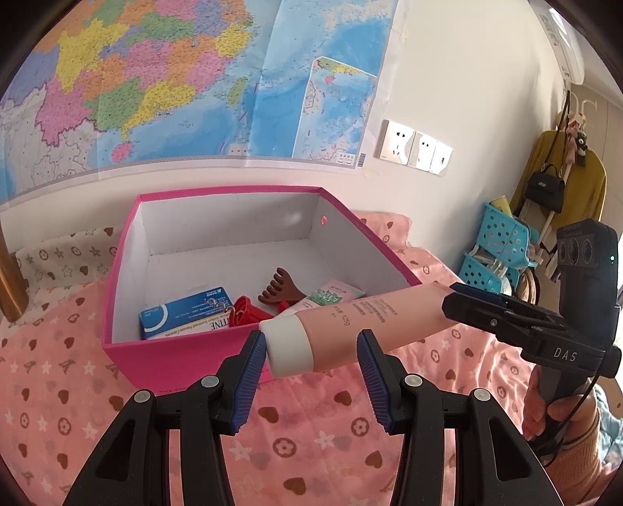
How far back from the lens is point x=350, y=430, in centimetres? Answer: The camera is 18.8cm from point x=350, y=430.
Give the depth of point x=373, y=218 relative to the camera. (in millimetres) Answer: The depth is 476mm.
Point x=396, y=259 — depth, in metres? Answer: Maybe 0.258m.
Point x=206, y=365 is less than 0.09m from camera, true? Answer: no
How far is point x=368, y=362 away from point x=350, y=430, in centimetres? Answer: Best guess: 14.6cm.
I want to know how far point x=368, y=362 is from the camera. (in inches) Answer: Roughly 3.7in from the viewpoint.
